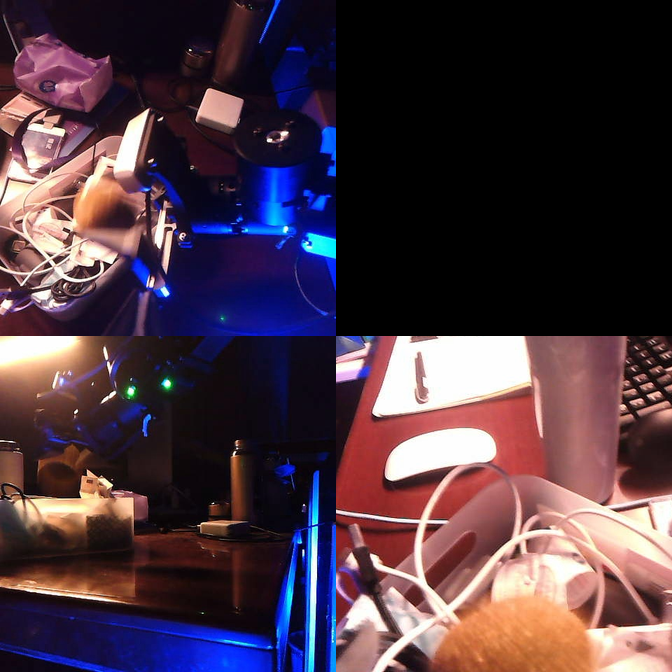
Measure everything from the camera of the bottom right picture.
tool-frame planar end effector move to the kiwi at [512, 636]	left: 1 cm, down: 3 cm
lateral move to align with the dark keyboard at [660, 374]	right: 12 cm
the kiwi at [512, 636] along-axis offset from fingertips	2 cm
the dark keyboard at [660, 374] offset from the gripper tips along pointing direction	34 cm
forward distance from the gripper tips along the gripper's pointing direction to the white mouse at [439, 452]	27 cm
